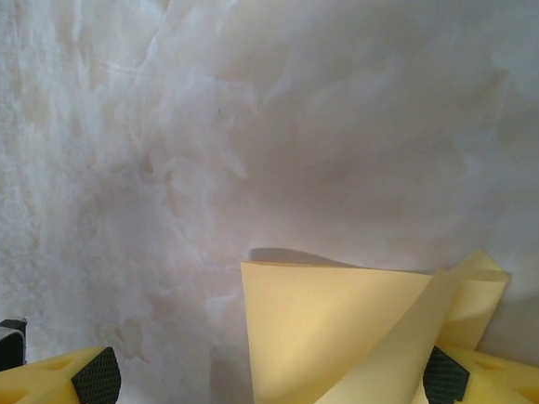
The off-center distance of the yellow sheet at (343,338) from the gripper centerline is 0.9 inches right.
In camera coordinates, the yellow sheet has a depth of 4.5 inches.
